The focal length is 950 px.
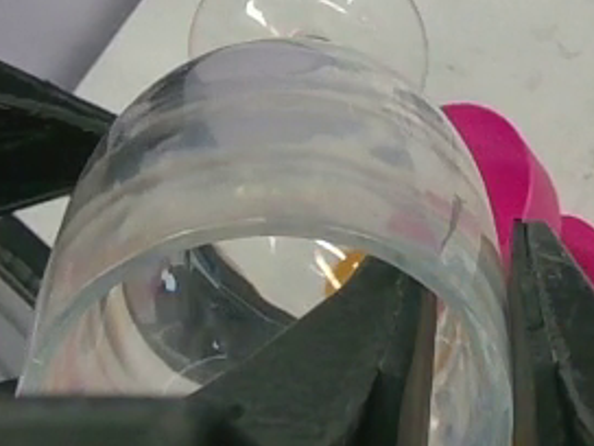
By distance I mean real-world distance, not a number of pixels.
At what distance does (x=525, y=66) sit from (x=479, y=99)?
0.038 metres

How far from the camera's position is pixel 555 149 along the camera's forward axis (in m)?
0.587

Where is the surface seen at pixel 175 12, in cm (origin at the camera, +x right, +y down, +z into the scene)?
(-9.5, -17.2, 79.2)

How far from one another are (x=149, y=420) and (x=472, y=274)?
3.61 inches

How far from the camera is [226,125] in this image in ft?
0.426

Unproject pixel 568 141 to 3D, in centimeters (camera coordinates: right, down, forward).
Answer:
(17.3, -5.1, 58.5)

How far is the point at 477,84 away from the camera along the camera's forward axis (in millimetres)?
631

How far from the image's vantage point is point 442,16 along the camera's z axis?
26.04 inches

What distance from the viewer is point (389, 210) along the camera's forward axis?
0.120 m

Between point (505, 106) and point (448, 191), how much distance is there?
504 millimetres

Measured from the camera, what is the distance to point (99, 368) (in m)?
0.145

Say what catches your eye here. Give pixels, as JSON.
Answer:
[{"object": "wine glass", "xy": [226, 245]}]

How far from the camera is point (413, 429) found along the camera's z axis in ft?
0.325

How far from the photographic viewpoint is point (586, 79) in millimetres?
590
